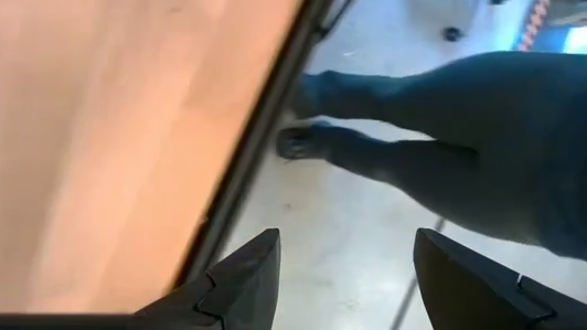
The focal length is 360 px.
distance camera to pixel (74, 8) - 8 in
estimated 3D distance, pixel (74, 8) to pixel (17, 189) - 4 in
direct distance pixel (166, 102)–pixel (268, 201) - 40 in
